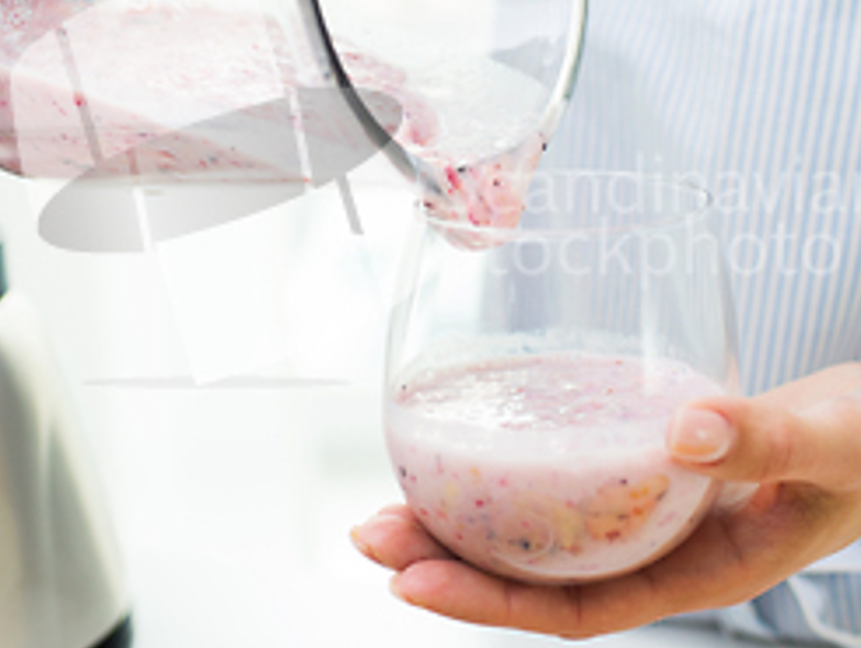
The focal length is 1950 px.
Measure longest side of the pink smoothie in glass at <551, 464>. 9.3 cm.
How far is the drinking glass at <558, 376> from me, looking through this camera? 55.7 cm.
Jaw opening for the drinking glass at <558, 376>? 9.8 cm.
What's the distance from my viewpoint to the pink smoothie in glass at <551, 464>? 54.0 cm.
